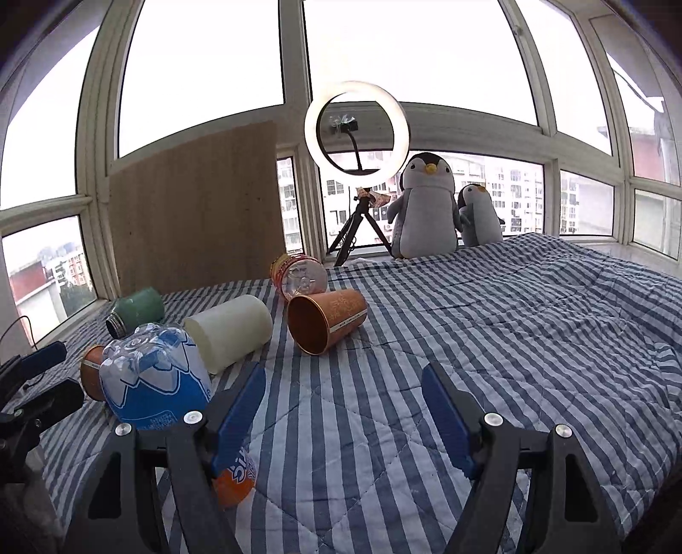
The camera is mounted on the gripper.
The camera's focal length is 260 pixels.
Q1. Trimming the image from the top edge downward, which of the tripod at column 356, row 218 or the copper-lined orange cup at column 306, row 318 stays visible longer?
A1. the copper-lined orange cup

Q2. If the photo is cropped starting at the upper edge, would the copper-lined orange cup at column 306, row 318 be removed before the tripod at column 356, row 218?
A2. no

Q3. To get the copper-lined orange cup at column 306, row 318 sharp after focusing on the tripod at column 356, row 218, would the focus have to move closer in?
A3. yes

